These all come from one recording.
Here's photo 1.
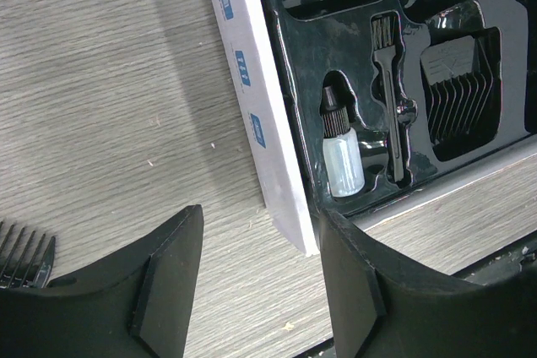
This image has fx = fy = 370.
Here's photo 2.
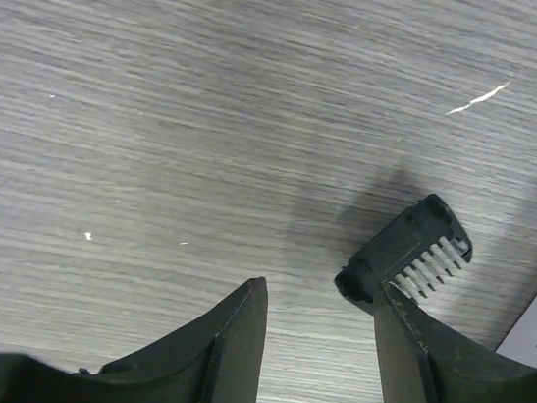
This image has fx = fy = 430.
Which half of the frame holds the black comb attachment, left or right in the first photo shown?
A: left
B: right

A: left

